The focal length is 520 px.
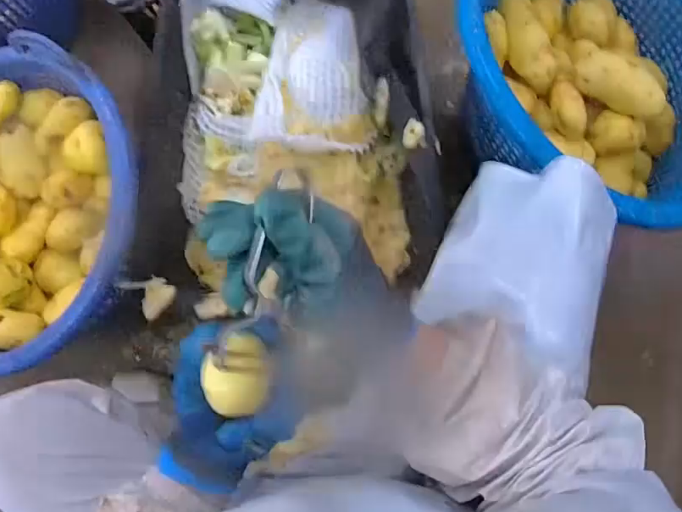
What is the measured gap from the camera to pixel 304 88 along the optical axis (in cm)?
65.1

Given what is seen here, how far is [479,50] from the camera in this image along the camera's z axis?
0.544m

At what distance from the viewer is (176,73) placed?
666 mm

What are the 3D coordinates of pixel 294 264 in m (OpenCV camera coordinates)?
(-0.026, 0.005, 0.299)

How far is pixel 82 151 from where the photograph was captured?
0.588m

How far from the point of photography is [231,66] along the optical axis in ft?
2.237

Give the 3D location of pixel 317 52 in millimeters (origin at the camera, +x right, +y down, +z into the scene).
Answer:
(-22, -260, 643)

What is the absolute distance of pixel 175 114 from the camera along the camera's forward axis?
0.675 meters

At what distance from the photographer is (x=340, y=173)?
2.316 ft

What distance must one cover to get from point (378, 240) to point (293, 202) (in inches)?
17.38

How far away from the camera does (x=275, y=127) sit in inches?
26.00

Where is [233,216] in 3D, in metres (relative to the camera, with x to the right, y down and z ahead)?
(-0.065, -0.024, 0.309)

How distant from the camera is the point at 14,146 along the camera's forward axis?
62.7 cm
